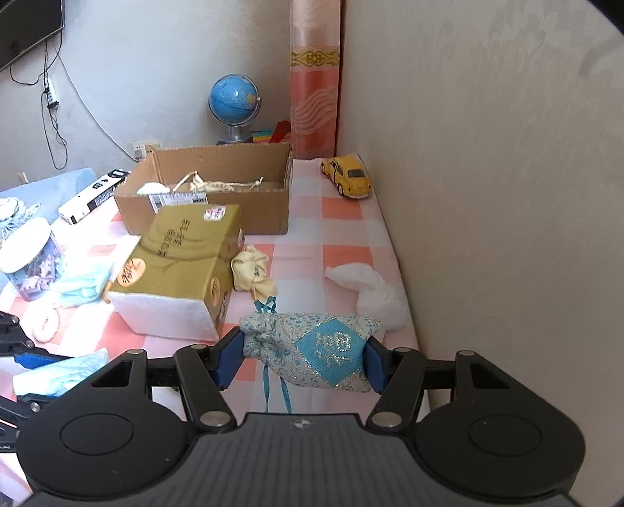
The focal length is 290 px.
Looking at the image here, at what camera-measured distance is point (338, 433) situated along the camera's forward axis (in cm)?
5.2

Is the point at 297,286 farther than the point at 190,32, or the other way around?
the point at 190,32

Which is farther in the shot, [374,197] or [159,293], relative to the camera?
[374,197]

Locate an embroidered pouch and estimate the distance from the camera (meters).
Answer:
(312, 351), 0.116 meters

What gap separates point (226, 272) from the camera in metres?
0.259

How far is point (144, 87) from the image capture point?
1.024 meters

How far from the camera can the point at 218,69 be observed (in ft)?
3.318

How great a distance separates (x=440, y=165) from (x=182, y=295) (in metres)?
0.233

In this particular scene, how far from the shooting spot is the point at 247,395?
207mm

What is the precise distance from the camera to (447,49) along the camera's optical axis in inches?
6.54

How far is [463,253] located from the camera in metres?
0.186

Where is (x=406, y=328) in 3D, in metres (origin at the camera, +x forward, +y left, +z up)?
(0.252, -0.096, -0.057)

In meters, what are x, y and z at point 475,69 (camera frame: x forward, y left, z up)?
(0.138, -0.119, 0.136)

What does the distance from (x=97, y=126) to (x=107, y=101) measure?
159 mm

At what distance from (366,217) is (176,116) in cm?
121.2

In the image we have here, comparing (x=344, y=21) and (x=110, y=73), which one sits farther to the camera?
(x=110, y=73)

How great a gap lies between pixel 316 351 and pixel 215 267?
14.1 centimetres

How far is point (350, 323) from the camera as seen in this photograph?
0.126 meters
